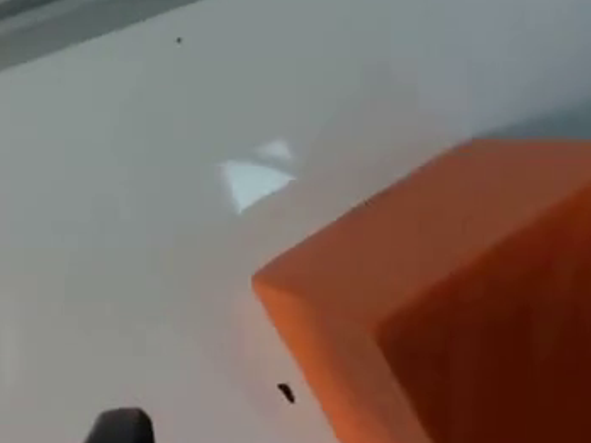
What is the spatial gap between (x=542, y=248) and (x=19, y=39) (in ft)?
0.31

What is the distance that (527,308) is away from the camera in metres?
0.15

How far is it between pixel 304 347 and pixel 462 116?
2.28 inches

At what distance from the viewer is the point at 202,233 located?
0.626 ft

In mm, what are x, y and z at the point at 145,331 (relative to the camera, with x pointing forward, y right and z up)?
(188, -27, -20)

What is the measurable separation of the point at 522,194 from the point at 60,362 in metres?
0.08

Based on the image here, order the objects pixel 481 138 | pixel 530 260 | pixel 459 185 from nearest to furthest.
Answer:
1. pixel 530 260
2. pixel 459 185
3. pixel 481 138

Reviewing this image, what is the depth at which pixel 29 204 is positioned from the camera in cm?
18.0

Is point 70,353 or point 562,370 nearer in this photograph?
point 562,370

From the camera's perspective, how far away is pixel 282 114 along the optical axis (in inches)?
7.67

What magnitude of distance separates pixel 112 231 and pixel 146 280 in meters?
0.01

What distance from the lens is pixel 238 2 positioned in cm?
19.1

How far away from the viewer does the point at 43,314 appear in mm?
182

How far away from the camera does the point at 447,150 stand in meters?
0.21

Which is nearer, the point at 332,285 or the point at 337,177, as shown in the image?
the point at 332,285

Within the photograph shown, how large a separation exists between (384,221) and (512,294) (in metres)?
0.04

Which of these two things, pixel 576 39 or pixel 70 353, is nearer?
pixel 70 353

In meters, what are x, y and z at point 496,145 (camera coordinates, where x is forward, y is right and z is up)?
(0.196, 0.037, 0.014)

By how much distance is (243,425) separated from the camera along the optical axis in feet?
0.64

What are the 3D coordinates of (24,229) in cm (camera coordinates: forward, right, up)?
(18.0, -4.7, -0.2)

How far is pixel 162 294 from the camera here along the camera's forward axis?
189 mm

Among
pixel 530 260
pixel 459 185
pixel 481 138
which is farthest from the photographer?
pixel 481 138
